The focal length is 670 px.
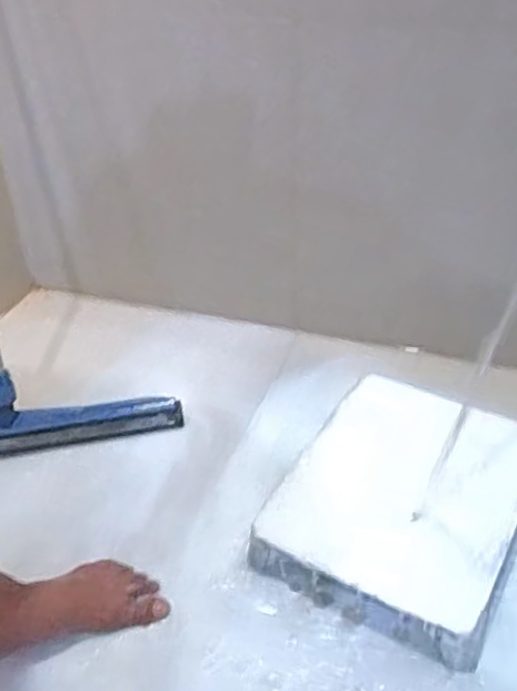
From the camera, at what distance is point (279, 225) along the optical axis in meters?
1.23

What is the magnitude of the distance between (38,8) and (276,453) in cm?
81.4

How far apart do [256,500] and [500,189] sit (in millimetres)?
638

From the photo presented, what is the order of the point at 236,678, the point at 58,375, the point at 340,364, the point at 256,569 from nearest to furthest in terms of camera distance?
the point at 236,678 < the point at 256,569 < the point at 340,364 < the point at 58,375

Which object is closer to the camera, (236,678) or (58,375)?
(236,678)

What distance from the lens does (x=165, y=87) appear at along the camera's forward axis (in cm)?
111.9

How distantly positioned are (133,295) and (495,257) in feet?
2.32

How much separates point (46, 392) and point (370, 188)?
675 mm

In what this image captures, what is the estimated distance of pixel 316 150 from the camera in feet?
3.66

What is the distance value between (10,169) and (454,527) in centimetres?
103.0

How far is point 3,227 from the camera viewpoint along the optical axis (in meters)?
1.26

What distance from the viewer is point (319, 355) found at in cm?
114.6

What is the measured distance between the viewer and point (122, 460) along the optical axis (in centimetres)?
101.0

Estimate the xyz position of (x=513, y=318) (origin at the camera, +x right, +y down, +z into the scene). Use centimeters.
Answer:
(46.3, -4.9, 120.6)

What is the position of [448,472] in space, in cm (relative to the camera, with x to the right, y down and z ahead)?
(25.4, 16.9, 89.3)

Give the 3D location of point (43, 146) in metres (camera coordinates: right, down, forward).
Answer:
(-0.405, -0.376, 1.249)

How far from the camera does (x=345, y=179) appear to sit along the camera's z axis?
1.15 metres

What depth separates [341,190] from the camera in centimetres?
116.3

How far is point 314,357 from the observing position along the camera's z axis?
1136 millimetres

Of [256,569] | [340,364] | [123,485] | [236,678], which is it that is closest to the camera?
[236,678]

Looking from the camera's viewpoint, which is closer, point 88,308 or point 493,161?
point 493,161

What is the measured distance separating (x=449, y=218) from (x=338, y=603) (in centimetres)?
67.0
